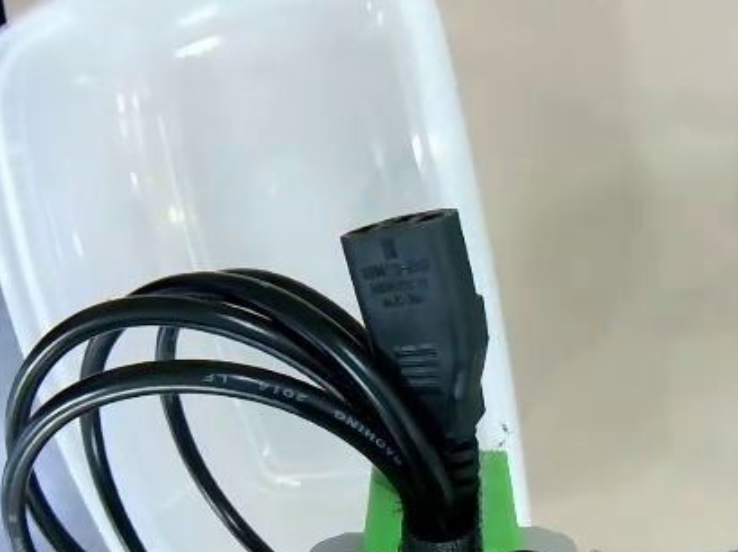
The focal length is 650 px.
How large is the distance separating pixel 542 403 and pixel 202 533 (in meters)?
0.216

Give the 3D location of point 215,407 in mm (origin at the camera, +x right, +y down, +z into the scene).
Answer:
(-95, 79, 386)

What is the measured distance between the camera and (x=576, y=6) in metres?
0.303

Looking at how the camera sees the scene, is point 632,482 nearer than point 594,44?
No

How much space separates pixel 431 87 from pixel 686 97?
16.6 centimetres

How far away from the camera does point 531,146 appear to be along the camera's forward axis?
32.7 centimetres

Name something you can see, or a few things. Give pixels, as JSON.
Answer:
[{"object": "coiled black power cable", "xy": [411, 337]}, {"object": "clear plastic bin", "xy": [231, 137]}]

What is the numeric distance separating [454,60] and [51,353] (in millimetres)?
255

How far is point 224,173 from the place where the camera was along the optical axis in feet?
1.158

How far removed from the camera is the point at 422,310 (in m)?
0.120

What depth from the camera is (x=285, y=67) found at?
1.091ft

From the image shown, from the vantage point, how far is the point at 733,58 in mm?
292

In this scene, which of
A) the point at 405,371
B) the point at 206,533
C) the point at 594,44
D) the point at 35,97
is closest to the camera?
the point at 405,371

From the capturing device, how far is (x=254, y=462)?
1.301 ft

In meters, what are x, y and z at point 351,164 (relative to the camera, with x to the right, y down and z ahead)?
(-0.010, -0.059, 0.340)

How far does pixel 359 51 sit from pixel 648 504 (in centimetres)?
32.1

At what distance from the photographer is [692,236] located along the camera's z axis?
322 millimetres

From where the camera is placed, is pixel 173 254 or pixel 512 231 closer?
pixel 512 231
